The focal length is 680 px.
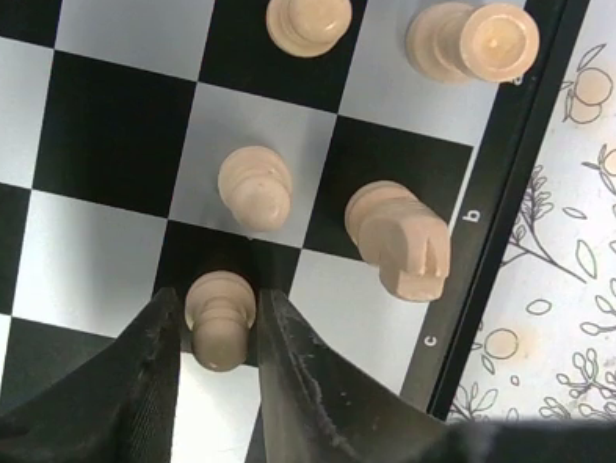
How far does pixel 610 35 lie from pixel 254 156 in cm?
9.2

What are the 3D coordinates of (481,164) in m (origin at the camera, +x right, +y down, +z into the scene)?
(0.038, -0.015, 0.158)

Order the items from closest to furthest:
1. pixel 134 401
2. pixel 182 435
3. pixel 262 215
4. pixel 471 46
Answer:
1. pixel 134 401
2. pixel 471 46
3. pixel 262 215
4. pixel 182 435

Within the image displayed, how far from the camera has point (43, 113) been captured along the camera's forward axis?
14.3 cm

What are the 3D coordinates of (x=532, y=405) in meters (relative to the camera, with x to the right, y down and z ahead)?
(0.061, 0.048, 0.196)

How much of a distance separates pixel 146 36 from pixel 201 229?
44 mm

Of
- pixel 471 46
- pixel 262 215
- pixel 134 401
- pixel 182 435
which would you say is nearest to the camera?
pixel 134 401

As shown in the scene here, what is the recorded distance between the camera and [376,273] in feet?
0.532

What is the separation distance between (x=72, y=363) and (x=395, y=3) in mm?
111

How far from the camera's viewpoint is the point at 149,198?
0.495 ft

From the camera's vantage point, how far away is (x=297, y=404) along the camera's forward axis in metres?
0.085

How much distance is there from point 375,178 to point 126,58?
0.061m

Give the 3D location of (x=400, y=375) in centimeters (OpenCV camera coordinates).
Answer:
(2.2, 3.5, 17.0)

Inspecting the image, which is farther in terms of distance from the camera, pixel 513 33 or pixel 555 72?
pixel 555 72

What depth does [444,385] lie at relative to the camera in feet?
0.565

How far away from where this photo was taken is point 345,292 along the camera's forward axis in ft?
0.533

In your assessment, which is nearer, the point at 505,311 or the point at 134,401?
the point at 134,401

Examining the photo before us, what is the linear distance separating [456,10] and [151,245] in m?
0.082

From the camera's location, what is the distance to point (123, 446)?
0.228 ft

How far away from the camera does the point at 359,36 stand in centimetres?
14.7

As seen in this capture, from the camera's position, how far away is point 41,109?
143 millimetres

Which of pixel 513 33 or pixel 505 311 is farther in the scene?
pixel 505 311

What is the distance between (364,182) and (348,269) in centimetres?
2.1
